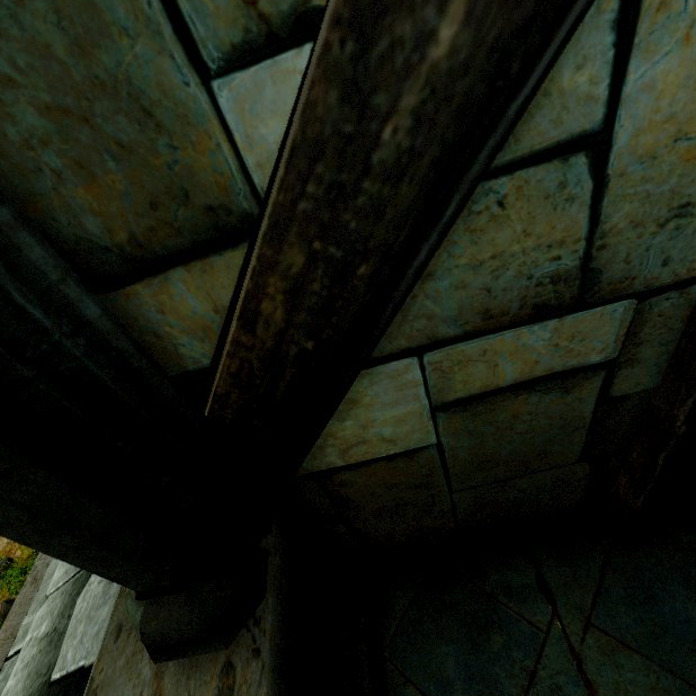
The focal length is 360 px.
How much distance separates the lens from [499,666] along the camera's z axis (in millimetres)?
1425

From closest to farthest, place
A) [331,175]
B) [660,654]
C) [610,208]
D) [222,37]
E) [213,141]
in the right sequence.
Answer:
[222,37] → [213,141] → [331,175] → [610,208] → [660,654]

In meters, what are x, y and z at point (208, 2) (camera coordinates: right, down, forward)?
(-0.17, -0.43, 0.45)

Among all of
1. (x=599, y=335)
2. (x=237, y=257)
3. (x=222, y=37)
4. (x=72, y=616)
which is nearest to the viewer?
(x=222, y=37)

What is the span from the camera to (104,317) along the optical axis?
0.69 m

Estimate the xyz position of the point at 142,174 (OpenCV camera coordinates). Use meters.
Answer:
(-0.32, -0.27, 0.57)

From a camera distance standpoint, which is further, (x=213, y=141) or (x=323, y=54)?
(x=213, y=141)

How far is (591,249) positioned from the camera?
78 centimetres

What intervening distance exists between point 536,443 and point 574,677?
0.92 m

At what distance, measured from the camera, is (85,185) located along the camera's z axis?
22.5 inches

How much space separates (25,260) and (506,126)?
808mm

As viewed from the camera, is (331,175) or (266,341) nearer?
(331,175)

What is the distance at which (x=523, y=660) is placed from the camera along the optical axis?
1.42m

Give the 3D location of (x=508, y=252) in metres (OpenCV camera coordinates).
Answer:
(0.34, -0.20, 0.77)

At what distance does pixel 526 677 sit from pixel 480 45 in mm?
1974

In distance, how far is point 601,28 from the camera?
1.76ft

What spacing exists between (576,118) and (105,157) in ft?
2.51

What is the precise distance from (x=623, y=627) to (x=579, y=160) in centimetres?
175

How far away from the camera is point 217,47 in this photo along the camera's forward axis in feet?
1.57

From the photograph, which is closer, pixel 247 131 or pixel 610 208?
pixel 247 131

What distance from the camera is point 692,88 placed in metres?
0.60

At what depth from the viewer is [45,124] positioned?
0.52 m

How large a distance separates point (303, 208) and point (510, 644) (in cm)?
183
